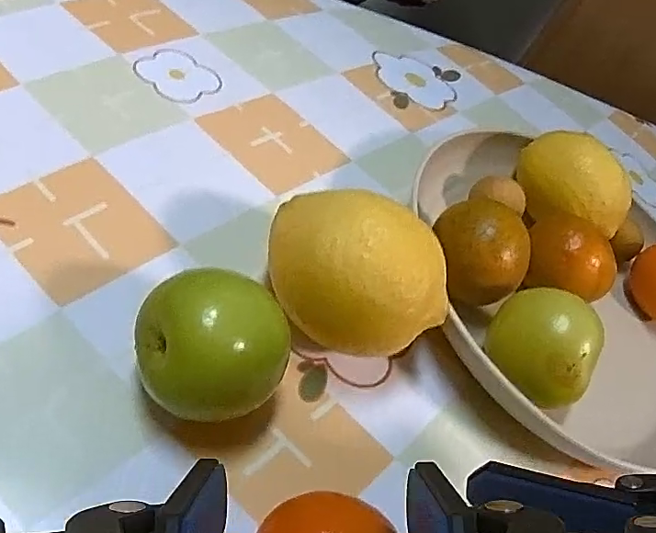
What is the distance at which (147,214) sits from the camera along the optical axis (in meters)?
0.256

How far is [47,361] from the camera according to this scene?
7.93 inches

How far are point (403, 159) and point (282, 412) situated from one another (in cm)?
16.8

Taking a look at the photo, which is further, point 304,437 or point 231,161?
point 231,161

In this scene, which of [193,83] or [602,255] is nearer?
[602,255]

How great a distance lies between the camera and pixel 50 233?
0.760ft

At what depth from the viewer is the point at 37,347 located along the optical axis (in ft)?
0.665

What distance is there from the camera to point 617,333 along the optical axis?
12.74 inches

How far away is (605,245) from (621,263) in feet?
0.228

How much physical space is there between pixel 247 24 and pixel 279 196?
14.0cm

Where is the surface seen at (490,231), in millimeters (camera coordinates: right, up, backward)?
(64, 14, -266)

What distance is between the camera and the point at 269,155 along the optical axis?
1.005 feet

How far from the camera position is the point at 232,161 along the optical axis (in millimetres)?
294

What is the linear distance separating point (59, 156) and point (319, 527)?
0.175 meters

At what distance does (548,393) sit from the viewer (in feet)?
0.793

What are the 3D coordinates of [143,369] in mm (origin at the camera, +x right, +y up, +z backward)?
(-52, -29, -189)

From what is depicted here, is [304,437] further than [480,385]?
No

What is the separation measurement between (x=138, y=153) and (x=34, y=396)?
119mm

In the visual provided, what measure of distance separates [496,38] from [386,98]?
3.237 feet

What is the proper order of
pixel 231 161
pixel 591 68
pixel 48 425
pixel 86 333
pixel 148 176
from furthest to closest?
pixel 591 68 > pixel 231 161 > pixel 148 176 > pixel 86 333 > pixel 48 425

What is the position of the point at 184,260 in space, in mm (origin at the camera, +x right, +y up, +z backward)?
(-53, 2, -249)

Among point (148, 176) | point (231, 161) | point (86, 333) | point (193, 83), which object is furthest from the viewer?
point (193, 83)

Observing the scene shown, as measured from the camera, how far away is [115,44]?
12.41 inches
